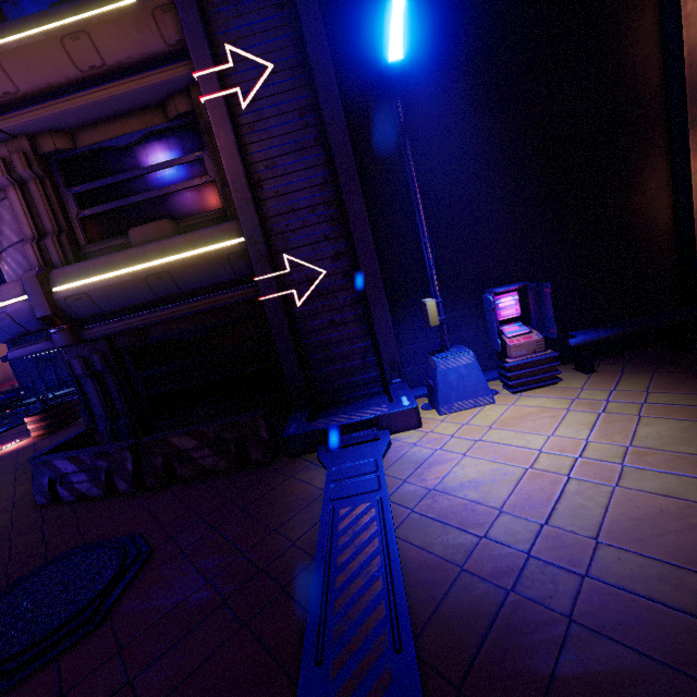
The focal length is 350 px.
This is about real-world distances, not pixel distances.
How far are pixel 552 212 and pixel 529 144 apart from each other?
144 centimetres

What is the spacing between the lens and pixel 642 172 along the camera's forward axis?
7.11 metres

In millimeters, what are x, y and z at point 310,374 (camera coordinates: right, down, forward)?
(-838, 571, 7773)

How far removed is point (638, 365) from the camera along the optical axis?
21.3 ft

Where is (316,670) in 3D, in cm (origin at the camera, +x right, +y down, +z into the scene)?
(-24, 243, 263)

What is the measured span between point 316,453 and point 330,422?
610 millimetres

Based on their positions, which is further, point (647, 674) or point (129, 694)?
point (129, 694)

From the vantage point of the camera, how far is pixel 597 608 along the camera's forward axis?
2.63m

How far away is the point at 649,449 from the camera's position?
420cm

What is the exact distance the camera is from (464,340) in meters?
7.80

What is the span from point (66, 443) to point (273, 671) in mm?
8054

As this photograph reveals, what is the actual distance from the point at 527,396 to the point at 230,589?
5519mm

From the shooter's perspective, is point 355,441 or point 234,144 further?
point 234,144

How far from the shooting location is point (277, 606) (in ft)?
11.0

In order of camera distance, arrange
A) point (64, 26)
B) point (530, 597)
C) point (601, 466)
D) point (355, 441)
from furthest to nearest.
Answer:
point (64, 26)
point (355, 441)
point (601, 466)
point (530, 597)

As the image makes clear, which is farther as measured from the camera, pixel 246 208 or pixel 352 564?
pixel 246 208

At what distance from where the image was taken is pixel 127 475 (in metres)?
6.54

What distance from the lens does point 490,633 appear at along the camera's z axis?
265cm

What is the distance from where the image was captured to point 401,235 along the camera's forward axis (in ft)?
24.2

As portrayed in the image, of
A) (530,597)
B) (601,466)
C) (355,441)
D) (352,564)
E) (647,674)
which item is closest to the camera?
(647,674)

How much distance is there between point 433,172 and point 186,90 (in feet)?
18.9

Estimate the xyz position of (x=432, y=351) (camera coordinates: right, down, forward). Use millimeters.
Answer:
(1713, 55, 7074)

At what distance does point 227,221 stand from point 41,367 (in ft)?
102
